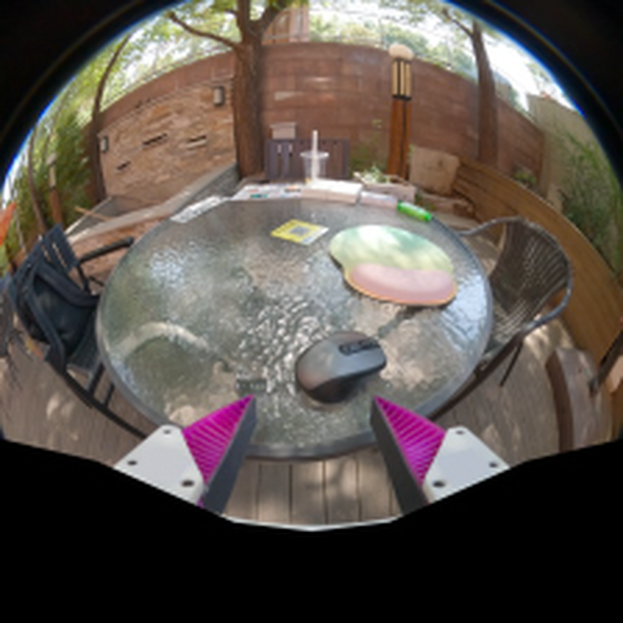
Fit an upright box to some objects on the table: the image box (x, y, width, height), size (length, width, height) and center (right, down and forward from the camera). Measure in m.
1. black computer mouse: [295, 331, 92, 72], [0.087, 0.051, 0.034], [0.028, 0.052, 0.228] m

